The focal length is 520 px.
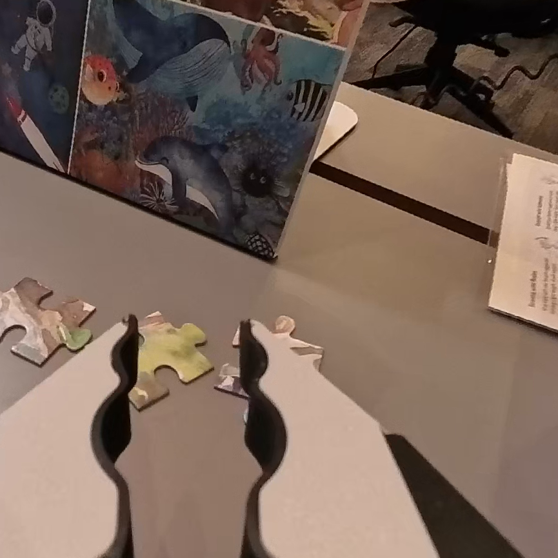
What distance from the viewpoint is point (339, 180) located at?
41.3cm

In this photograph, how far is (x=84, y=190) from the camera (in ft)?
1.119

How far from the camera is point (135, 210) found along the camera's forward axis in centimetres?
33.5

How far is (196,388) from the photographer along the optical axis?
23.7 cm

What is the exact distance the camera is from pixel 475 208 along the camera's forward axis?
0.419 m
